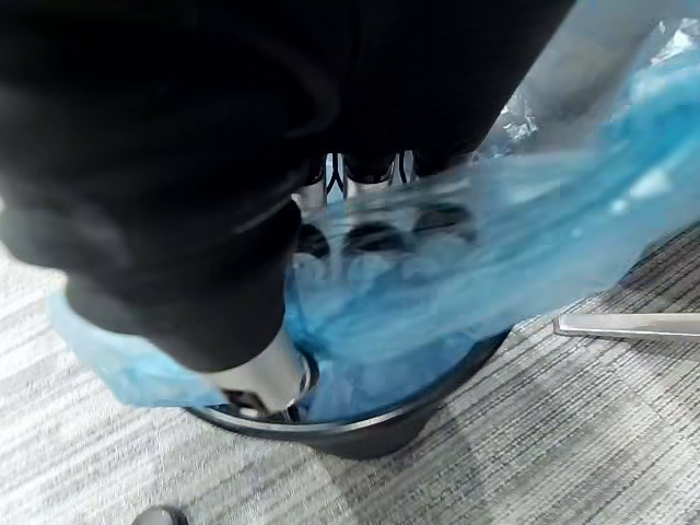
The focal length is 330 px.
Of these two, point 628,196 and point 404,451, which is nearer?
point 628,196

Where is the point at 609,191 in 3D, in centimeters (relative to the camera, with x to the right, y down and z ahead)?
(9.2, -2.9, 11.2)

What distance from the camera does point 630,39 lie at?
10.8 cm

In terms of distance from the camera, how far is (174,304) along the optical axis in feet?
0.198

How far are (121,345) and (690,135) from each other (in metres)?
0.206

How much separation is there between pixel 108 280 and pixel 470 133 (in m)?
0.072

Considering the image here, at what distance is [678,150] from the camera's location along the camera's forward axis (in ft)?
0.345

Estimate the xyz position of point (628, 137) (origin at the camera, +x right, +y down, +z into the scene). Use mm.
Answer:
(97, -47, 110)

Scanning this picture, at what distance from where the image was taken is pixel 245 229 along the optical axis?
0.190 ft

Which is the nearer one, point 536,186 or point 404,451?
point 536,186

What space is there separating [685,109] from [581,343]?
332mm

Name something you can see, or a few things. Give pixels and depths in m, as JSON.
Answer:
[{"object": "small black bin", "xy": [361, 432], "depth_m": 0.161}]

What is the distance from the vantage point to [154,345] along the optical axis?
0.237 ft

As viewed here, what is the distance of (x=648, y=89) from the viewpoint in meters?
0.107

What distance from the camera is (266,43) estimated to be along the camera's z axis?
0.044m

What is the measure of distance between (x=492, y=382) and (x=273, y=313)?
1.143 ft

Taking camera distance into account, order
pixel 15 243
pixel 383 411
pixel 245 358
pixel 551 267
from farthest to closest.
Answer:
pixel 383 411
pixel 551 267
pixel 245 358
pixel 15 243

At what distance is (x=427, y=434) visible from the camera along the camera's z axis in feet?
1.119
